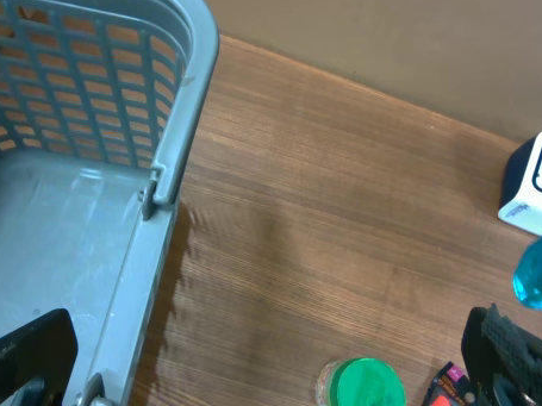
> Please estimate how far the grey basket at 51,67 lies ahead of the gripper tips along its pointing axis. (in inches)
Approx. 10.9 in.
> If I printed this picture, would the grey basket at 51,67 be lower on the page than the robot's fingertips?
No.
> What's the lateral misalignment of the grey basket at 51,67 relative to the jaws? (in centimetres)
For the grey basket at 51,67: 19.1 cm left.
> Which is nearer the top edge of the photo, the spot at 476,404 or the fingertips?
The fingertips are closer to the top edge than the spot at 476,404.
